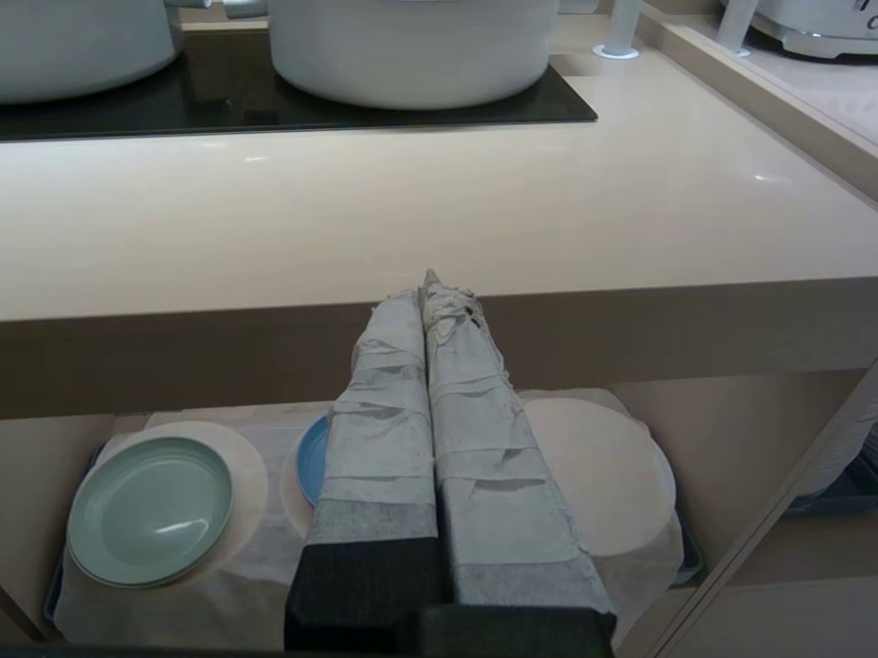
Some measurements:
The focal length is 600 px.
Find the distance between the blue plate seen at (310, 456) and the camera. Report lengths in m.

The distance between the lens and the blue plate seen at (310, 456) is 0.756 meters.

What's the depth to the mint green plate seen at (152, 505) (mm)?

Relative to the camera, the mint green plate seen at (152, 505) sits at a depth of 725 millimeters.

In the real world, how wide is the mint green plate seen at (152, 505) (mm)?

From the image, the width of the mint green plate seen at (152, 505) is estimated at 187 millimeters.

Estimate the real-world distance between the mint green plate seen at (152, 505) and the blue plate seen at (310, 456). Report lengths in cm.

In the real scene, the mint green plate seen at (152, 505) and the blue plate seen at (310, 456) are separated by 19.8 centimeters, point to point.

